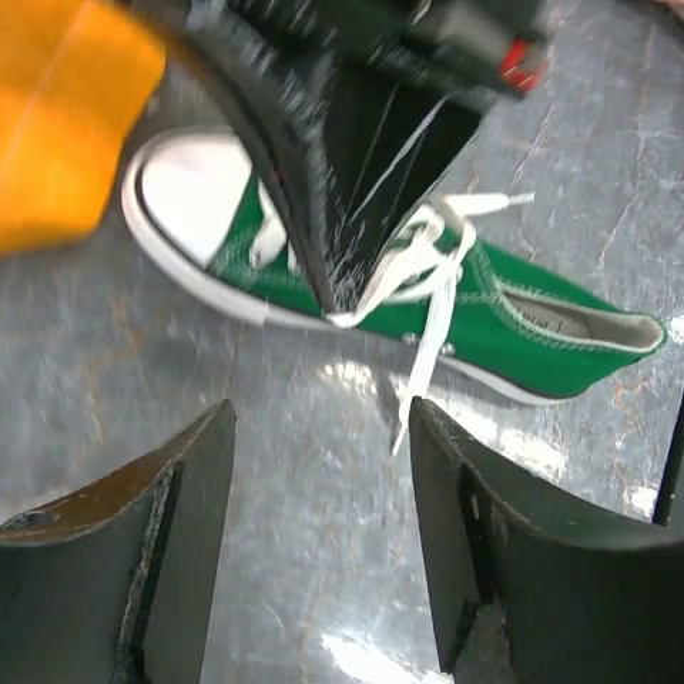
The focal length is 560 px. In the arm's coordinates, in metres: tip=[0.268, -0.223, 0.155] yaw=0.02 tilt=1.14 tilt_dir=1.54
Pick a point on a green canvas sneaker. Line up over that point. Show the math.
Green canvas sneaker: at (519, 321)
Going straight down, the gripper lands at: (294, 451)
Error right in the picture: about 0.098 m
Error up in the picture: about 0.054 m
Picture right, in the arm's axes = (cos(yaw), sin(yaw)) = (cos(0.02), sin(0.02)) = (1.000, 0.020)
Picture up, in the arm's axes = (-sin(yaw), cos(yaw)) = (-0.020, 1.000)
Move = error right * picture right + error up * picture up = 0.098 * (1.000, 0.020) + 0.054 * (-0.020, 1.000) = (0.097, 0.056) m
Goal = tip + move = (0.268, -0.223) + (0.097, 0.056) = (0.365, -0.167) m
Distance to move = sqrt(0.097^2 + 0.056^2) = 0.112 m
Lined up before the move (within 0.02 m)? 0.112 >= 0.02, so no
